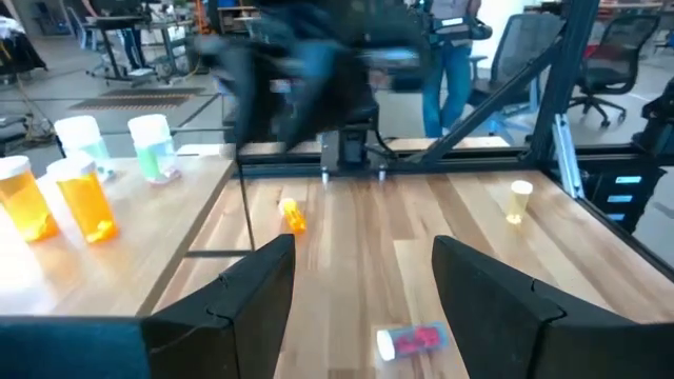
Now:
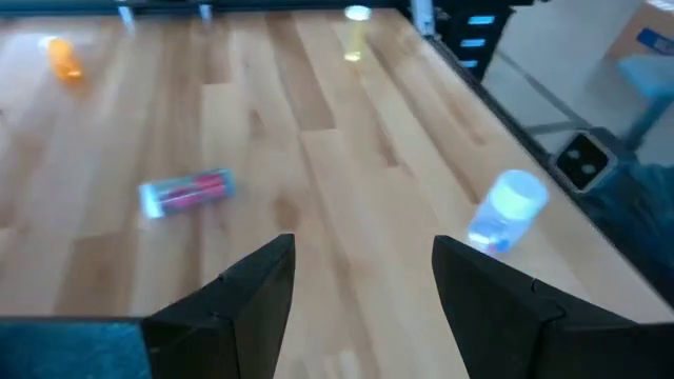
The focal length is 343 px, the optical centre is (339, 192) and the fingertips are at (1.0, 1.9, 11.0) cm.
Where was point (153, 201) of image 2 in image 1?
[390, 347]
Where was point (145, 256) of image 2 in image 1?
out of view
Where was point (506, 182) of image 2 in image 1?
out of view
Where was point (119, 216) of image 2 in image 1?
[357, 355]
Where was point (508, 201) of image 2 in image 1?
out of view
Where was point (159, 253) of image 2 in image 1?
out of view
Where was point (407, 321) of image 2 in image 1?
out of view
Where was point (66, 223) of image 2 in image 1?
[320, 354]
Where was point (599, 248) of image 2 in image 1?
out of view
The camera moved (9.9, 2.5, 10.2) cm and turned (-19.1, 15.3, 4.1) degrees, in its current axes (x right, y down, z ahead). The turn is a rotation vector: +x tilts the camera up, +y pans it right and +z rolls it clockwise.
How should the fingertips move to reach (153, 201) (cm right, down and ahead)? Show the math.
In image 1: (390, 347)
Lens distortion: small
With the camera's turn undone = (390, 347) rotated by (19.1, -15.3, -4.1) degrees = (303, 222)
Shift in x = 303 - 153 = 150 px
Pixels from centre = 303 - 339 = -36 px
Depth = (focal length × move right - pixels from centre × move ahead) / shift = (343 × 9.9 - (-36) × 10.2) / 150 = (3395.7 - (-367.2)) / 150 = 3762.9 / 150 = 25.1 cm
Right of the camera ≈ -13.8 cm
Down from the camera ≈ 0.7 cm
From the fingertips = (right, down, depth) - fingertips = (-13.8, 0.7, 25.1) - (1.0, 1.9, 11.0) = (-14.8, -1.2, 14.1) cm
Between the fingers? no
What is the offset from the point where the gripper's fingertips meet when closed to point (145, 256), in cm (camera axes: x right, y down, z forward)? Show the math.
In image 1: out of view, so can't triangulate
Estimated depth ≈ 24.1 cm
Right of the camera = (x - centre x) × depth / focal length = (145 - 339) × 24.1 / 343 = -13.6 cm
Down from the camera = (y - centre y) × depth / focal length = (256 - 192) × 24.1 / 343 = 4.5 cm
From the fingertips = (right, down, depth) - fingertips = (-13.6, 4.5, 24.1) - (1.0, 1.9, 11.0) = (-14.6, 2.6, 13.1) cm
Between the fingers? no
